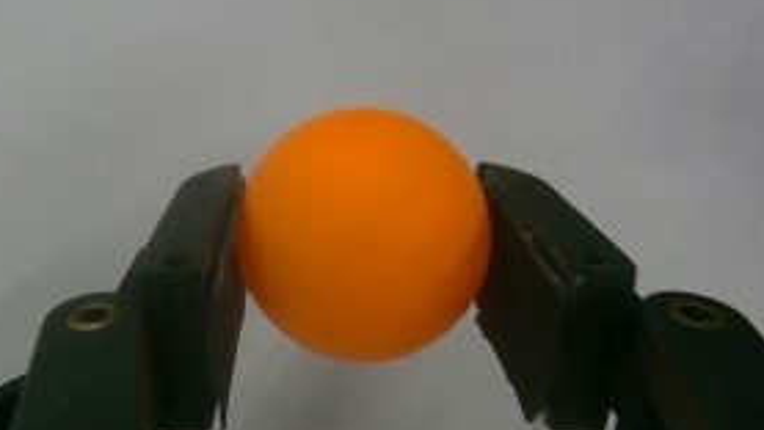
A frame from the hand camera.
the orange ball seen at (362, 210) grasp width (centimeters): 3.4
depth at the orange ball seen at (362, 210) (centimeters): 6.9
